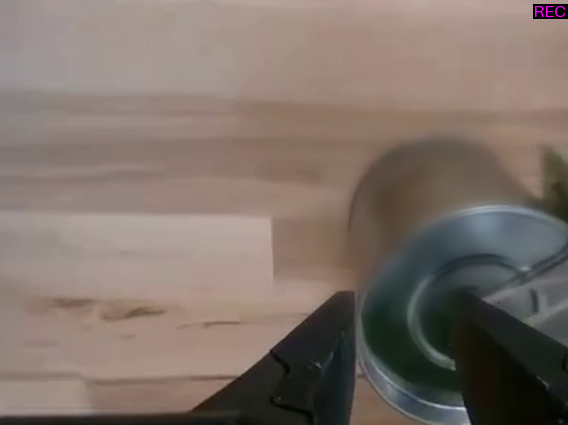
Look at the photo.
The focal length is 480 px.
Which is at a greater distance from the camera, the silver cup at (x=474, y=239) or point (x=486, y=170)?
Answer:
Point (x=486, y=170).
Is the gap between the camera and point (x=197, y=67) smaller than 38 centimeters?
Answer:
Yes.
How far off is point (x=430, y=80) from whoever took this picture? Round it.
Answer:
About 19 centimeters.
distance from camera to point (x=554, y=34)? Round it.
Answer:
About 18 centimeters.
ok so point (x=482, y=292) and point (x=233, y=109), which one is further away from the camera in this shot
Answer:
Point (x=233, y=109).
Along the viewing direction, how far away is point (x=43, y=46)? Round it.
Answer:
About 21 centimeters.
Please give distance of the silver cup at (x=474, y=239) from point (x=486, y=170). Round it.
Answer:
About 5 centimeters.
